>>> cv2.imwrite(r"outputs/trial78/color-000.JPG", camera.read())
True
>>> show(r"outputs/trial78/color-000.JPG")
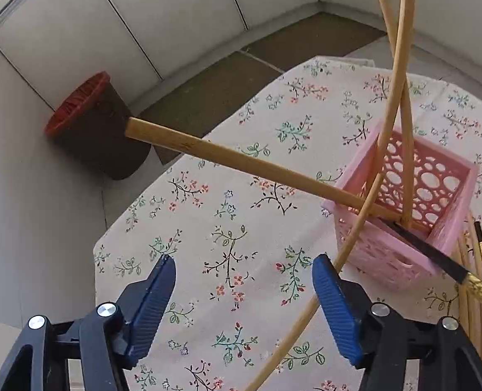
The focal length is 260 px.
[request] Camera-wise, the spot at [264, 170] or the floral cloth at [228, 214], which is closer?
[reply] Looks like the spot at [264, 170].
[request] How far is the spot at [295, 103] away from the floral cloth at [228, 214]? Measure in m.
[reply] approx 0.166 m
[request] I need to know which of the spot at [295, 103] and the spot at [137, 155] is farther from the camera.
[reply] That's the spot at [137, 155].
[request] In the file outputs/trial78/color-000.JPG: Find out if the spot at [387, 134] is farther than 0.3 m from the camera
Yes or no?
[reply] No
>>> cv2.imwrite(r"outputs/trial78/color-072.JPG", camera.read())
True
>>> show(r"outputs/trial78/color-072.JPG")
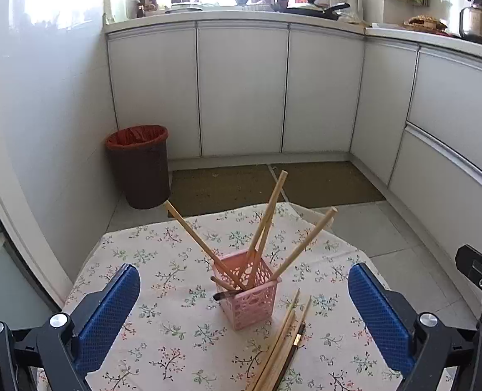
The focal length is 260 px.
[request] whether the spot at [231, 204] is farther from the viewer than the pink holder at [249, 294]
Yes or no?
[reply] Yes
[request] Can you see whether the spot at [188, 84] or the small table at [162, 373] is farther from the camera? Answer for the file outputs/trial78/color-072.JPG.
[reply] The farther one is the spot at [188, 84].
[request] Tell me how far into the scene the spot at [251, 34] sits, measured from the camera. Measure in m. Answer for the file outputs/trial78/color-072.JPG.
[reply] Roughly 0.955 m.
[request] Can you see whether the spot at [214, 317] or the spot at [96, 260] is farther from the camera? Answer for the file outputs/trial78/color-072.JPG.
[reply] The spot at [96, 260] lies farther out.
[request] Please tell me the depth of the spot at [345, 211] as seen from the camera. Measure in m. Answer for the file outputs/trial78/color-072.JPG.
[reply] It's roughly 1.046 m from the lens.
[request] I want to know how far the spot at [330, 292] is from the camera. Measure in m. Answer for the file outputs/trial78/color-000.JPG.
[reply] 0.091 m.
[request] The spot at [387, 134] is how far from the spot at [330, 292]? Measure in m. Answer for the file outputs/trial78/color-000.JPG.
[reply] Just about 0.103 m.
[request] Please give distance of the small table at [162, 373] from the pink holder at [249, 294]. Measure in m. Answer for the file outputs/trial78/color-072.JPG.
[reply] That's roughly 0.183 m.
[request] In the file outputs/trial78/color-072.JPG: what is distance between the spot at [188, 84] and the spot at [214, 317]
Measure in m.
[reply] I get 0.977 m.
